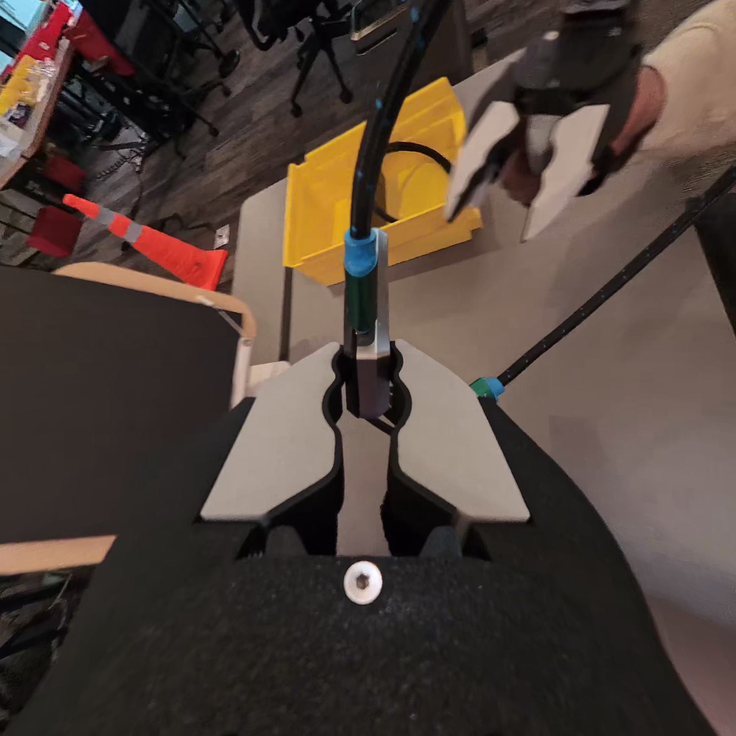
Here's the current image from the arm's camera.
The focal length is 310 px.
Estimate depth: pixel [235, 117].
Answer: 233.1 cm.
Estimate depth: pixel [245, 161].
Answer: 211.8 cm.
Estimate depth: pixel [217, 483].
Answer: 6.9 cm.
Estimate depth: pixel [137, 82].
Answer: 205.7 cm.
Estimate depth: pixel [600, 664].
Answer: 4.1 cm.
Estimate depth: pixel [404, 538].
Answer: 40.1 cm.
